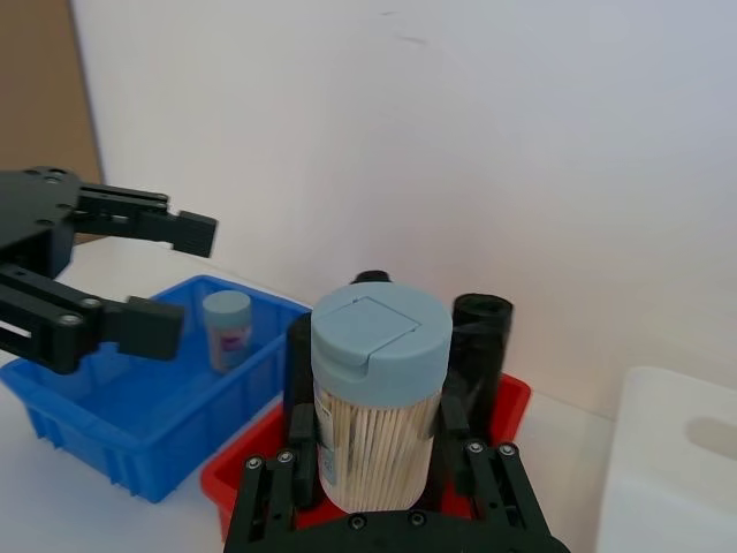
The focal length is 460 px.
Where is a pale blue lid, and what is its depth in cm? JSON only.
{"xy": [380, 333], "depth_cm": 14.0}
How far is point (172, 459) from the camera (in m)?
0.353
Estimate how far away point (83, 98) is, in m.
0.743
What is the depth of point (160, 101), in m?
0.673
